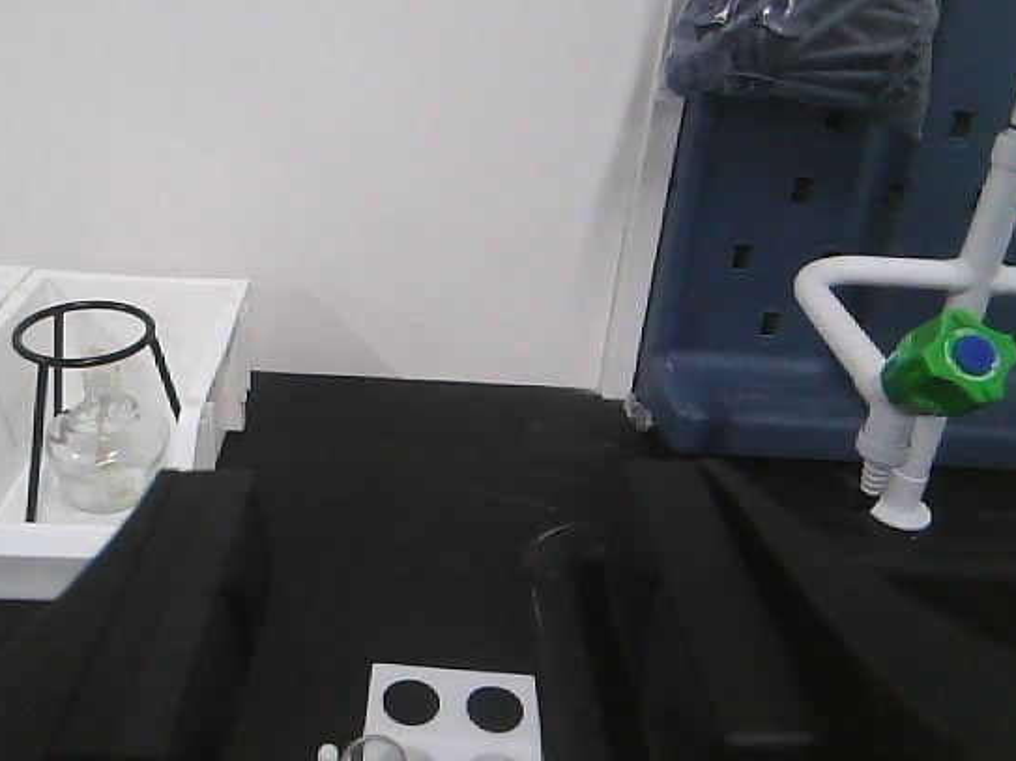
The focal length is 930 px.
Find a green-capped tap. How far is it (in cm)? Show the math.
Location: (949, 367)
Edge pixels: (924, 413), (980, 320)
Size in pixels = sqrt((980 - 924)^2 + (413 - 320)^2) = 109 px
True size: about 4.6 cm
Distance from the camera = focal length * true size / size in pixels = 930 * 4.6 / 109 = 39.2 cm
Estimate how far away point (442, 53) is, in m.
0.672
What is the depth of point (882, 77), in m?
0.597
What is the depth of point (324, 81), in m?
0.680
